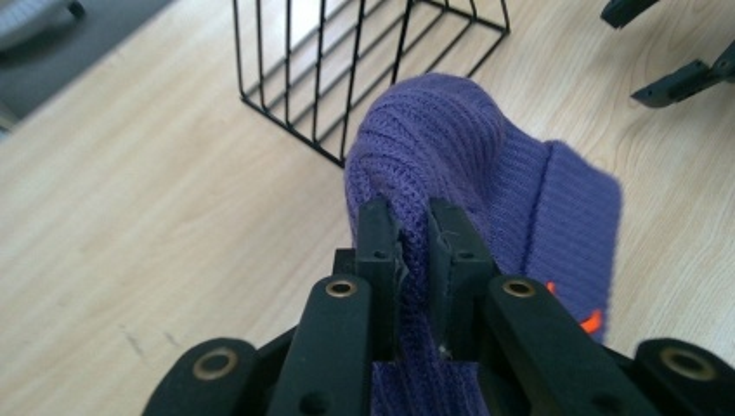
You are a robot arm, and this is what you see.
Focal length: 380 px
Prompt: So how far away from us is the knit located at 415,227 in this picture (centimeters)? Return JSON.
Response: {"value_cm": 10.4}

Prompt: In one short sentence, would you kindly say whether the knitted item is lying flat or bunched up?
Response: The knitted item is bunched up.

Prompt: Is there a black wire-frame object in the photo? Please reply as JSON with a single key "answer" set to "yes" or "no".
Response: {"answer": "yes"}

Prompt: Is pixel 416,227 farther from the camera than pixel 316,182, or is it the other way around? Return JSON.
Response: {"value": "pixel 316,182"}

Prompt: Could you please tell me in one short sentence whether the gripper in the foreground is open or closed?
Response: The gripper is closed on some purple fabric.

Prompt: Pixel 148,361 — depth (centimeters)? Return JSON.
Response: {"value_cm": 25.4}

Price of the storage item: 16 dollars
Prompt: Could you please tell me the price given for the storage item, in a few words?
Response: 16 dollars

